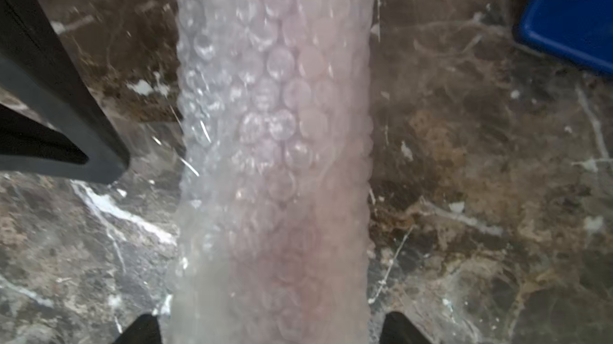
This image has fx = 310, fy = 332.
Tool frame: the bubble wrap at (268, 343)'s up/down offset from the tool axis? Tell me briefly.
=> 1.5 cm down in the wrist view.
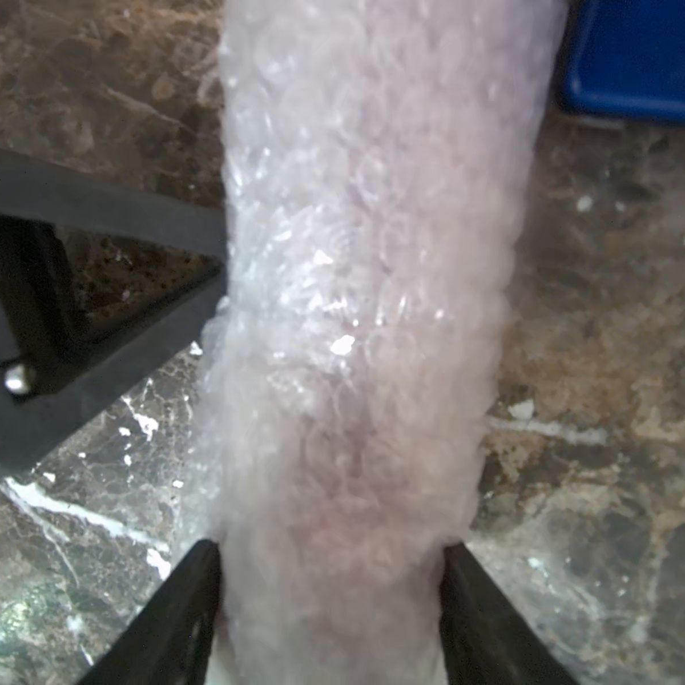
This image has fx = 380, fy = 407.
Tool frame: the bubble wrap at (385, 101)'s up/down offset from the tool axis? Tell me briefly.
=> 9.3 cm up in the wrist view.
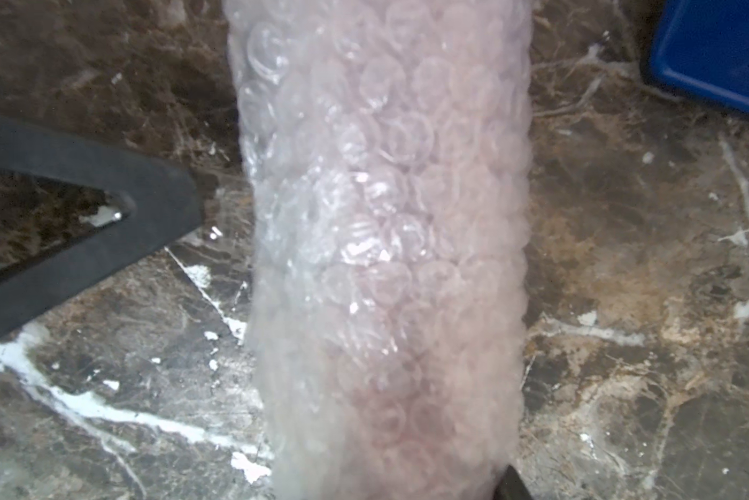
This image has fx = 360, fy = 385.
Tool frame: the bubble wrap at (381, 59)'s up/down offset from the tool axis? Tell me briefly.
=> 9.2 cm up in the wrist view.
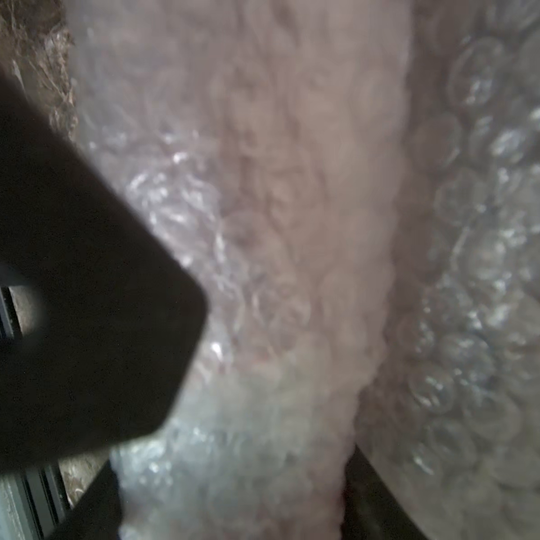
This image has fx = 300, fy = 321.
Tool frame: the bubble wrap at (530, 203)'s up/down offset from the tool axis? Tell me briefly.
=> 6.9 cm up in the wrist view.
